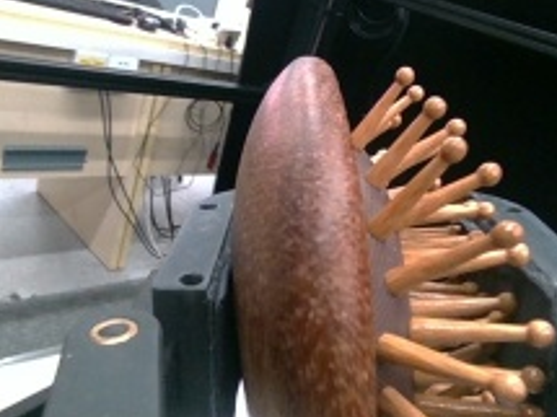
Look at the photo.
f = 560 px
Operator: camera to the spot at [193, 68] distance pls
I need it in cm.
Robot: Its depth is about 155.6 cm.
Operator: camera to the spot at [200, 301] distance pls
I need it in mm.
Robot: It's 80 mm away.
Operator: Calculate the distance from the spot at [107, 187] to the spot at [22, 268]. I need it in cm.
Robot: 33.6 cm
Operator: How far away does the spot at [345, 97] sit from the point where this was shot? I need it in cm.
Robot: I'd say 150.0 cm.
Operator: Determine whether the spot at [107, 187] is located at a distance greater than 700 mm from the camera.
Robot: yes
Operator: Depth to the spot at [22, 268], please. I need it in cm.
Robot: I'd say 161.7 cm.
